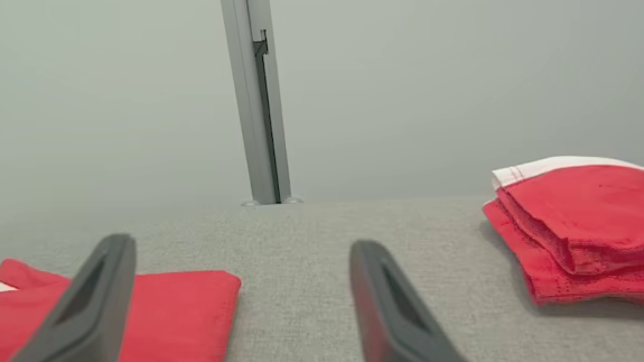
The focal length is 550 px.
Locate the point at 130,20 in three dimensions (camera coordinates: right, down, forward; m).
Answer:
(-0.286, -0.241, 0.813)

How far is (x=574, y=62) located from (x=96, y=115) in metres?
0.705

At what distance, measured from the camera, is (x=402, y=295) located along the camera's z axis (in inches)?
3.71

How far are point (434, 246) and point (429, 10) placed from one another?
1.487ft

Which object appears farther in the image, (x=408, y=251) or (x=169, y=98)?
(x=169, y=98)

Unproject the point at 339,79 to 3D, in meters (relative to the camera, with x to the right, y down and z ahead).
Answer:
(0.024, -0.148, 0.830)

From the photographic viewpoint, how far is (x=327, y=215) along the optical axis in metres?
0.520

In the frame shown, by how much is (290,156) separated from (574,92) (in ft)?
1.331

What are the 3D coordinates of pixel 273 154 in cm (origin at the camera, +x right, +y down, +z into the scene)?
(-7.8, -4.3, 89.4)

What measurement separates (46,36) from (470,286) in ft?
2.469

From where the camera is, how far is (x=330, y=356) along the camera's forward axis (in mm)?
315

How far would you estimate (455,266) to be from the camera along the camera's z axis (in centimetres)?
40.2

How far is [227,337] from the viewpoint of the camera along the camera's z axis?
0.322 meters

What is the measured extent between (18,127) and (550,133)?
83.4 cm

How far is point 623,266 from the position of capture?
0.329 meters

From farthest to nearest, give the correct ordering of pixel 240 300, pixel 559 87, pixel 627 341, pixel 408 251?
pixel 559 87, pixel 408 251, pixel 240 300, pixel 627 341

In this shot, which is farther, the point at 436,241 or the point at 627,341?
the point at 436,241

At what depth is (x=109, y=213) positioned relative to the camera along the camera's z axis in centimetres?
91.7

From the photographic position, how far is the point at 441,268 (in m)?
0.400

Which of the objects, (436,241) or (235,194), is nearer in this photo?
(436,241)

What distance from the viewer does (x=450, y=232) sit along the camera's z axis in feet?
1.513

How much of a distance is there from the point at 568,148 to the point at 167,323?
69.8 centimetres

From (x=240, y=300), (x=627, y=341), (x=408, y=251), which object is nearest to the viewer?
(x=627, y=341)
